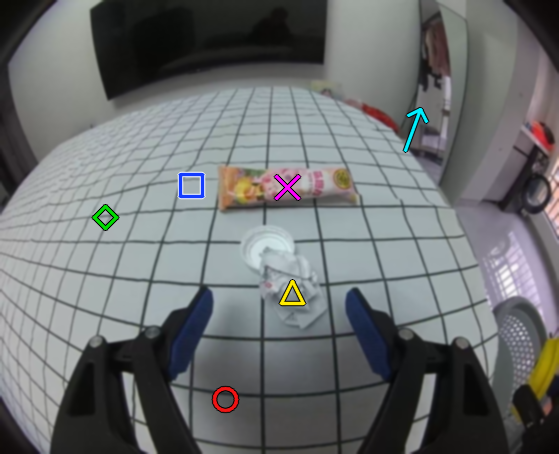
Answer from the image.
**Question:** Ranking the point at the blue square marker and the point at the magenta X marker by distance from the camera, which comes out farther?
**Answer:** the point at the blue square marker

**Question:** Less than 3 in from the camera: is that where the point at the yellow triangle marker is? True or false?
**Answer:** false

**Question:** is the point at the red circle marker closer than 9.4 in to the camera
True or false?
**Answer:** true

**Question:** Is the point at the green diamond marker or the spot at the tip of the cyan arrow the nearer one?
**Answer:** the point at the green diamond marker

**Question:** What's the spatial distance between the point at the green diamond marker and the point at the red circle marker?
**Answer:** around 9.2 in

